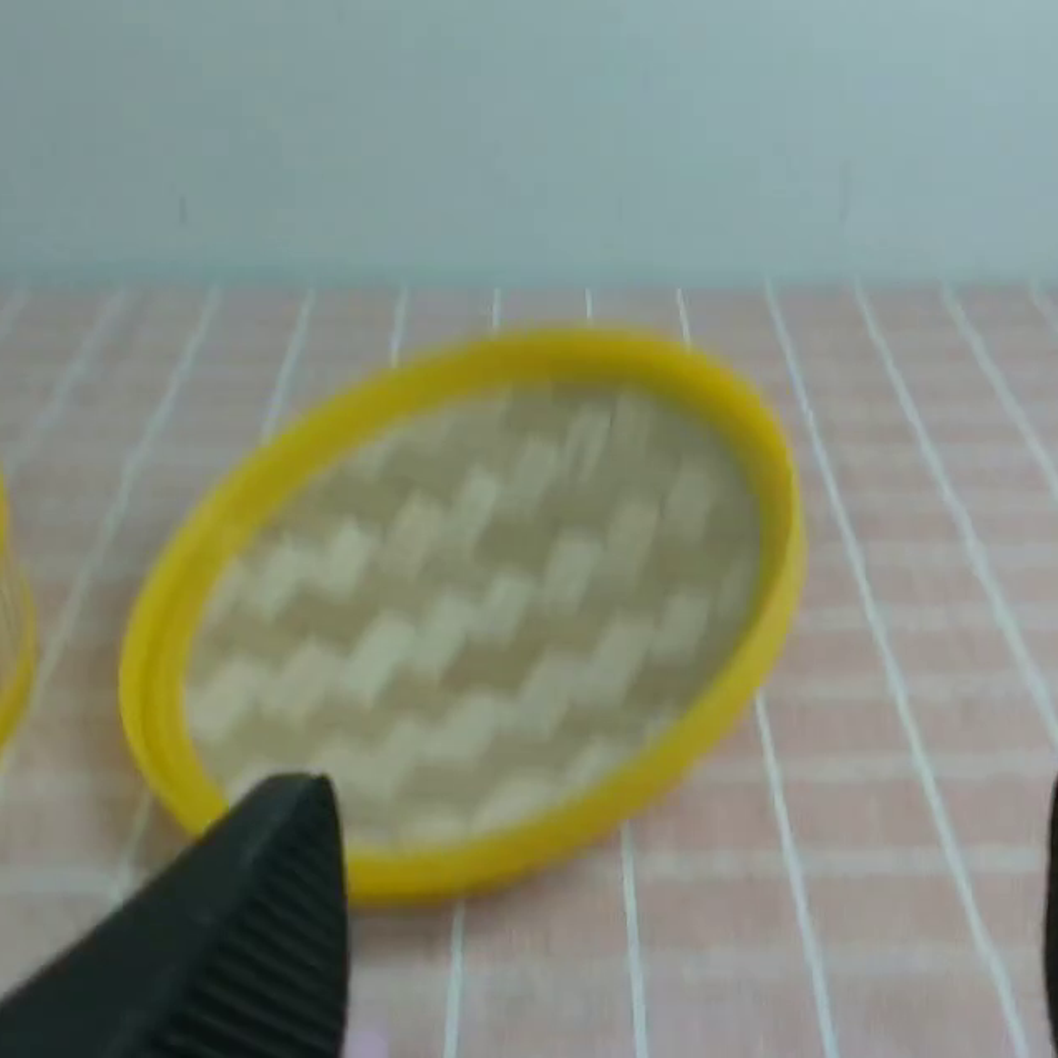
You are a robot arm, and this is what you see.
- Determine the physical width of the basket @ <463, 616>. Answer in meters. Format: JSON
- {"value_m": 0.215}
